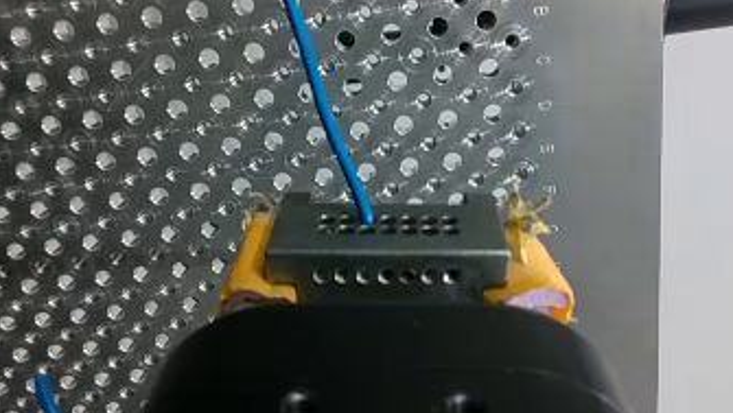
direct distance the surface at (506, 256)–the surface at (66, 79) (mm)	249
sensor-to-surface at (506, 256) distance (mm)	122
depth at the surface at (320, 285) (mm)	125
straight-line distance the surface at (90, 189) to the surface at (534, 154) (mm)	211
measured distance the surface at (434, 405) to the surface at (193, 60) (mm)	249
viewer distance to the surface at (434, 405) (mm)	75
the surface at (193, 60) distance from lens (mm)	293
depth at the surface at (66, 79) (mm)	301
